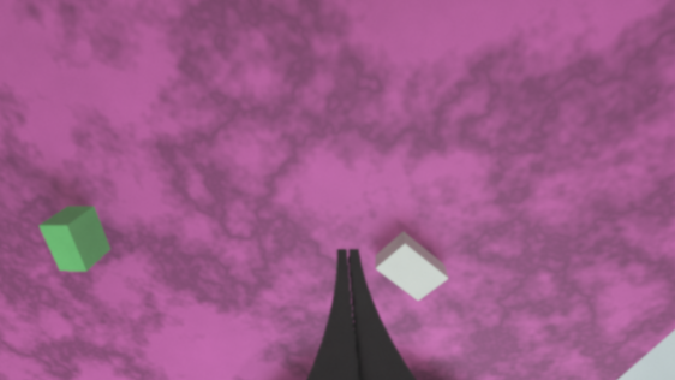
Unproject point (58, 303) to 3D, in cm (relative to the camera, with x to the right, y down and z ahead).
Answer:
(-23.0, 9.3, 30.0)

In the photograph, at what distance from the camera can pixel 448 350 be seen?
0.940ft

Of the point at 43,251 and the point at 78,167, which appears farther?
the point at 43,251

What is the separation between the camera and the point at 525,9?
7.26 inches

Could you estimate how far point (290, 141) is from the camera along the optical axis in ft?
0.731

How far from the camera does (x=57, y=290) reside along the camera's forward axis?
0.293 meters

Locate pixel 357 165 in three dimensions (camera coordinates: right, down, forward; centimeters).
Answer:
(1.2, -1.5, 22.6)

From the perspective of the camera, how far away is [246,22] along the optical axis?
19.6 centimetres

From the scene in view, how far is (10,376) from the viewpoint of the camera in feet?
1.148

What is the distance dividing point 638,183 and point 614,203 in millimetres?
16

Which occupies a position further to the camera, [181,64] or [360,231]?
[360,231]

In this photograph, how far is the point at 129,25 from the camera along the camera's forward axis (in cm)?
20.1

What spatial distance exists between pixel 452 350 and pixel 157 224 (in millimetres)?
237

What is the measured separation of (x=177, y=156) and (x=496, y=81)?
0.190 m

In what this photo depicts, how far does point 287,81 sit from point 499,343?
23.9 centimetres

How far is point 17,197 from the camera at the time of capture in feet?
0.842

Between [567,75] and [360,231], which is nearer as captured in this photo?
[567,75]

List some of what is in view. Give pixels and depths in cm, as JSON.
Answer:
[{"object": "block", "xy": [411, 266], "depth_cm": 23.8}]
